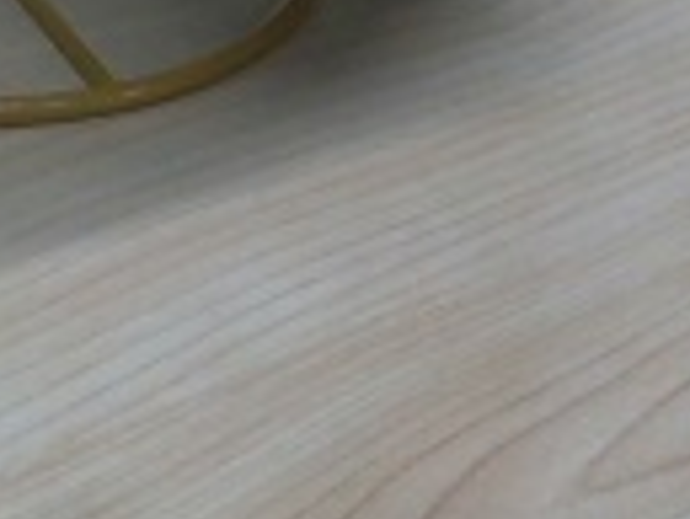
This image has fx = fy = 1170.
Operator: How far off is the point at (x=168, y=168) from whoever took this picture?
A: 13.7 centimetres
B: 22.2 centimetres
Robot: B
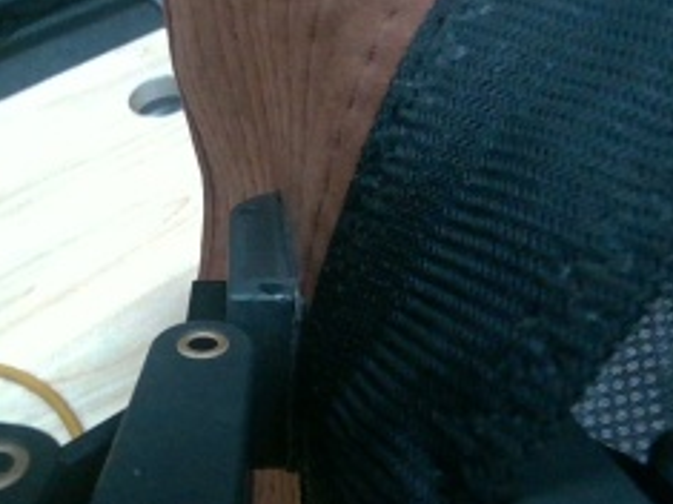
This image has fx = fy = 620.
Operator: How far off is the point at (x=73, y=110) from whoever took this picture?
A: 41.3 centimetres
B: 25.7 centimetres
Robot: A
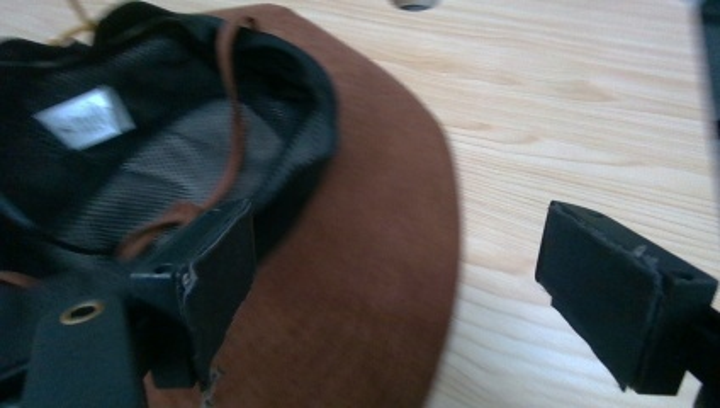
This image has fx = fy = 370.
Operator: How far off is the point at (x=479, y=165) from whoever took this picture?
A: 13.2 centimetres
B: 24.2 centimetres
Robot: B
